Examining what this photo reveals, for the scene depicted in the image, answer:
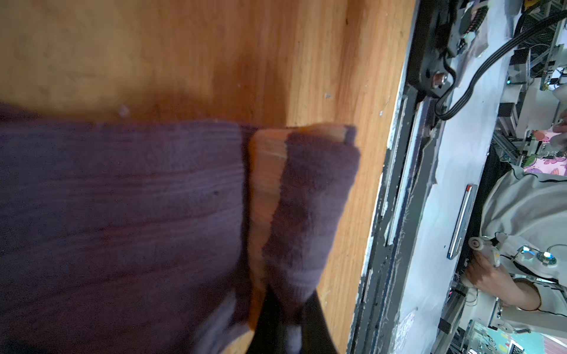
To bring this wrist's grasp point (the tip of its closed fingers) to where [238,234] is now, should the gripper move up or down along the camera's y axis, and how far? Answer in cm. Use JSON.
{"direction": "up", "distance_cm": 2.7}

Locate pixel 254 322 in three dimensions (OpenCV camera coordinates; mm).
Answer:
(-15, 66, 92)

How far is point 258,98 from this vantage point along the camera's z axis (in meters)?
0.083

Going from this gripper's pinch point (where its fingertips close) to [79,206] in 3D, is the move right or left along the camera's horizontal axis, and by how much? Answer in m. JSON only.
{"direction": "left", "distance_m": 0.053}

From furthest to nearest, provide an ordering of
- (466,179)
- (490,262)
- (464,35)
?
(490,262) → (466,179) → (464,35)

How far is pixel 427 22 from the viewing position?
0.496ft

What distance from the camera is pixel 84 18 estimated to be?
0.163 ft

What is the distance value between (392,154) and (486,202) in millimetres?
855

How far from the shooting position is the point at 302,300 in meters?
0.070

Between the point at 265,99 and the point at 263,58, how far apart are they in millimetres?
15

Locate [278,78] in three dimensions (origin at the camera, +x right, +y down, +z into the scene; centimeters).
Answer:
(-0.4, -3.8, 8.7)

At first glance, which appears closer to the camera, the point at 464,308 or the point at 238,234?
the point at 238,234

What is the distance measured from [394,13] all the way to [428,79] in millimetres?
70

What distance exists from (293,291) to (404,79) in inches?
6.80

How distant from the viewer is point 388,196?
7.37 inches

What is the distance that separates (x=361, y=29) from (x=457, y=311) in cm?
81.2

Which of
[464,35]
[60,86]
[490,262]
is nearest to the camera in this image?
[60,86]

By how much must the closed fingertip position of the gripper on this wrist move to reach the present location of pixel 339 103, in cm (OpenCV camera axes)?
(3.1, -8.7, 2.0)

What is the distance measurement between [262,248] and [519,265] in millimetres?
1061

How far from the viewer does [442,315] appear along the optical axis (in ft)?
1.799

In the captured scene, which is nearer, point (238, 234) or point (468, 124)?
point (238, 234)

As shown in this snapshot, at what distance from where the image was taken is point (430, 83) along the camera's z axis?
6.86 inches

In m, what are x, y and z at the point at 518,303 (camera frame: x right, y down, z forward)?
(0.739, 0.399, 0.634)

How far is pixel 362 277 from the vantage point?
0.618 feet

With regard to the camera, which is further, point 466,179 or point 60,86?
point 466,179

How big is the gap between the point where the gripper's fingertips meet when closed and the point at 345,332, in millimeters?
133

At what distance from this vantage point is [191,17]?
0.063 m
